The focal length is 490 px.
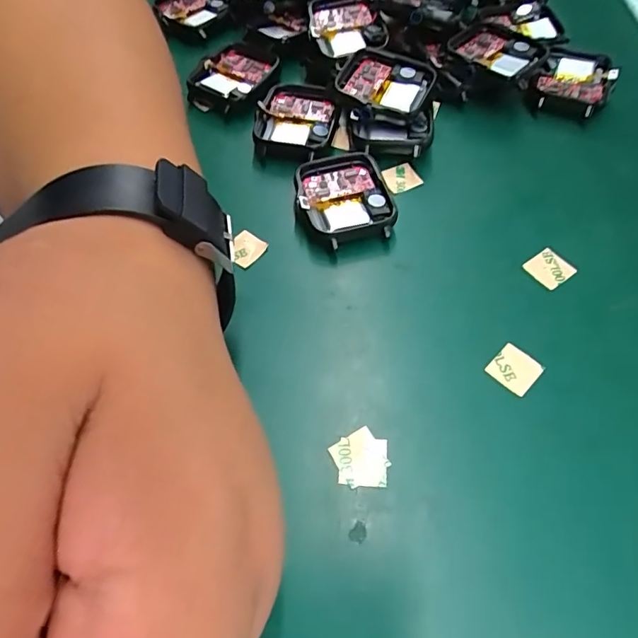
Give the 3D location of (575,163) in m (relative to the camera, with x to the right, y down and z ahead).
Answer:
(0.118, -0.072, 0.225)

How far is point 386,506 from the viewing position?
153 millimetres

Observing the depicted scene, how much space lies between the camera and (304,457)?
161 millimetres

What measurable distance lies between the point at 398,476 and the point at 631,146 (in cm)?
19.3

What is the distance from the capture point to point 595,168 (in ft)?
0.73

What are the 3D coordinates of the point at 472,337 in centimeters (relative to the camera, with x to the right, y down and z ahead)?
(5.8, 0.7, 18.4)

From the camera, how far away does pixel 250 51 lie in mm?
262

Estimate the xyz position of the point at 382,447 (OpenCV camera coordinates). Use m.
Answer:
(0.021, 0.042, 0.161)

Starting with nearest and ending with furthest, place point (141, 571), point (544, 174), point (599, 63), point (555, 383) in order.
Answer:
point (141, 571) → point (555, 383) → point (544, 174) → point (599, 63)

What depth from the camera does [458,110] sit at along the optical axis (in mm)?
247

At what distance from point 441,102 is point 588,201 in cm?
8.6

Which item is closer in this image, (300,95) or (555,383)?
(555,383)

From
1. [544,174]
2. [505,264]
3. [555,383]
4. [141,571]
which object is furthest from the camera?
[544,174]

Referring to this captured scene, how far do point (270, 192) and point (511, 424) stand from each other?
0.15 m

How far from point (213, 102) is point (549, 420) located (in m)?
0.21

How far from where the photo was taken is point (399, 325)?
0.615 ft

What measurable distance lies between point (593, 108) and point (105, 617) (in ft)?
0.89

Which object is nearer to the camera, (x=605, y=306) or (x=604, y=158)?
(x=605, y=306)

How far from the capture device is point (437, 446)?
0.16m

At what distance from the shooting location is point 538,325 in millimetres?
185

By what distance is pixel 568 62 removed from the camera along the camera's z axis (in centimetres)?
25.1

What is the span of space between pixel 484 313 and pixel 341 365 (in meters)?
0.06

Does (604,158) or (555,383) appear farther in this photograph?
(604,158)
